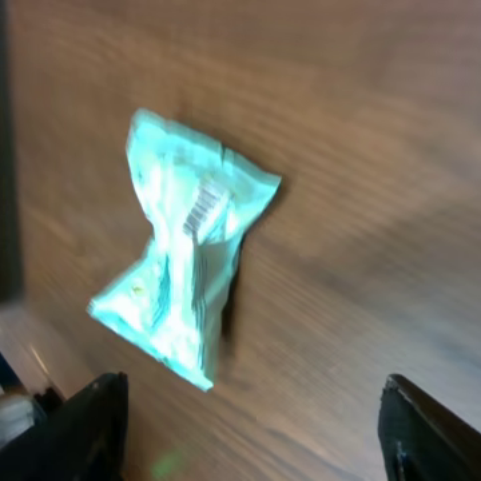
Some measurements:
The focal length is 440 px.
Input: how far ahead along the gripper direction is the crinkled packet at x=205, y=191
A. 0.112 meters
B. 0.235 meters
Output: A.
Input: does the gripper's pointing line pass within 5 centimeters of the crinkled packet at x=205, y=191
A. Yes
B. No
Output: A.
